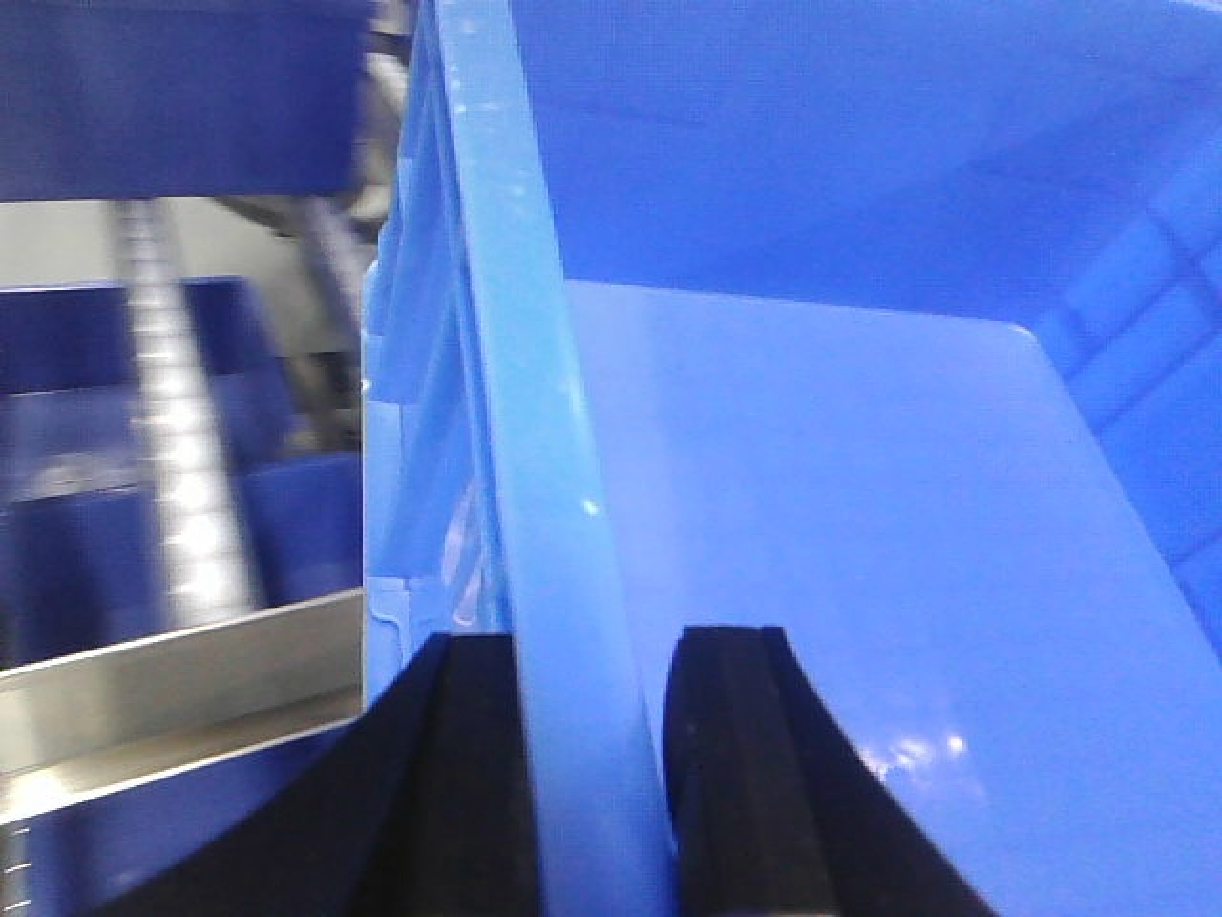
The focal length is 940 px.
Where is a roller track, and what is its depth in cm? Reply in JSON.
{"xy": [176, 438], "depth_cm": 56.2}
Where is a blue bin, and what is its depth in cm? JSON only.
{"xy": [821, 497], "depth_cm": 34.9}
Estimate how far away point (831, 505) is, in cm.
34.9
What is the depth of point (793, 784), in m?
0.083
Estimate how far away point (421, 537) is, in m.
0.263
